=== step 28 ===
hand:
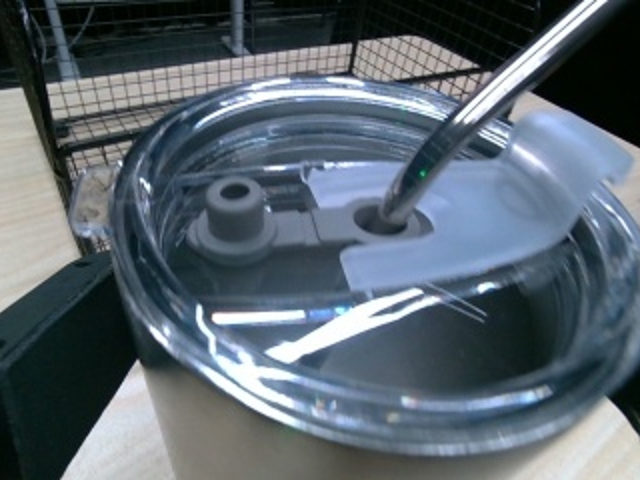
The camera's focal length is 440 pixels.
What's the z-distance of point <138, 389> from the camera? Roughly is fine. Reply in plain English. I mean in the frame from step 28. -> Point <138, 389> has a depth from the camera of 207mm.
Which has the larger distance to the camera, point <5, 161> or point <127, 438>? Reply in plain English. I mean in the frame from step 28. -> Depth comparison of point <5, 161> and point <127, 438>: the farther is point <5, 161>.
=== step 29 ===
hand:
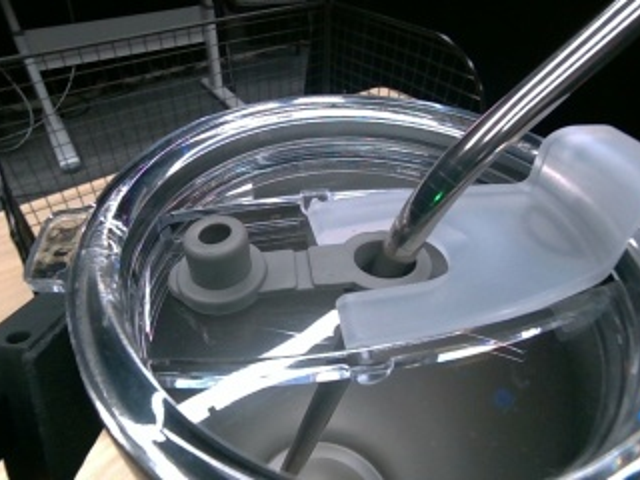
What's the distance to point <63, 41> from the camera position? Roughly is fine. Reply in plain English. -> In camera coordinates, point <63, 41> has a depth of 1680mm.
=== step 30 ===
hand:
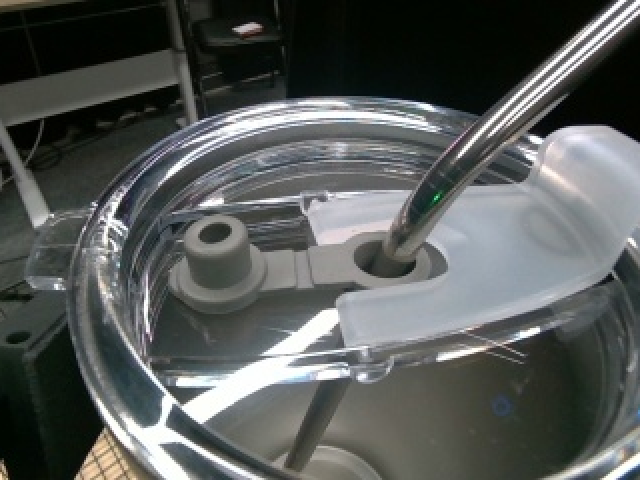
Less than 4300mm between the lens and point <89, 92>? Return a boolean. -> true
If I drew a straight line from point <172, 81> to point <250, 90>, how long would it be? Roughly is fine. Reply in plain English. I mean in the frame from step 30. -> The Euclidean distance from point <172, 81> to point <250, 90> measures 650mm.
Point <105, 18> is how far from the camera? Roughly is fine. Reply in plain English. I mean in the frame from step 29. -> Along the camera's viewing axis, point <105, 18> is 1769mm out.
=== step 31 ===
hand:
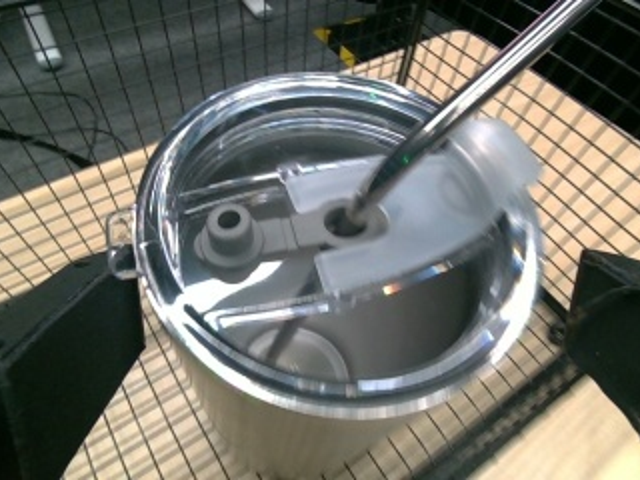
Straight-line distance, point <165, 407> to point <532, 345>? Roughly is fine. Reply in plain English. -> A straight line from point <165, 407> to point <532, 345> would be 215mm long.
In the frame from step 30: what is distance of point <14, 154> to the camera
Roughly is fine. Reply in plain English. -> Point <14, 154> sits 1642mm from the camera.
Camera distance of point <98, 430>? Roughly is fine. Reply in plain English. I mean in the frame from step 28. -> The camera's distance to point <98, 430> comes out to 192mm.
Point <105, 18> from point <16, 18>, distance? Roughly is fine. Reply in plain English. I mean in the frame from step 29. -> The real-world distance between point <105, 18> and point <16, 18> is approximately 324mm.
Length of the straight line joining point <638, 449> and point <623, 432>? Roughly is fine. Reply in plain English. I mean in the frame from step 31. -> Between point <638, 449> and point <623, 432>, the distance is 10mm.
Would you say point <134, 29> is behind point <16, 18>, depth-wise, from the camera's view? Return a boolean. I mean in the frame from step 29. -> true
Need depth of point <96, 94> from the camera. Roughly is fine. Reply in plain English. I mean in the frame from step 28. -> The estimated depth of point <96, 94> from the camera is 412mm.
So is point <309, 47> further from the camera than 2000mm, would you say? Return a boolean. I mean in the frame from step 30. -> false
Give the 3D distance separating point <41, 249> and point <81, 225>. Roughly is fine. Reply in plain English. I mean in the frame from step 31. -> The segment joining point <41, 249> and point <81, 225> has a length of 28mm.
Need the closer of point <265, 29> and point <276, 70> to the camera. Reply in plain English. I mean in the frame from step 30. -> In the comparison between point <265, 29> and point <276, 70>, the closer to the camera is point <265, 29>.
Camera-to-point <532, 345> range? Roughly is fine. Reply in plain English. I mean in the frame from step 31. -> Along the camera's viewing axis, point <532, 345> is 263mm out.
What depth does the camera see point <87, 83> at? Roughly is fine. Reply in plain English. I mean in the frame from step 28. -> As far as I can tell, point <87, 83> is 430mm from the camera.
